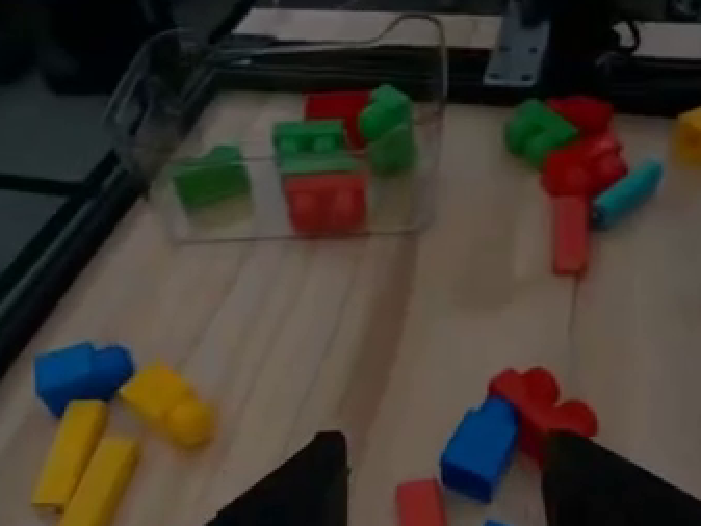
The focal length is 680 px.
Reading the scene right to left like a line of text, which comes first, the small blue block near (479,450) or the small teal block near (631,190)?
the small teal block
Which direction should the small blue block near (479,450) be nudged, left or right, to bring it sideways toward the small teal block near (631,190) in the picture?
right
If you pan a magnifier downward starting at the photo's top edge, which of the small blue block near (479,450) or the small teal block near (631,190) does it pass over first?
the small teal block
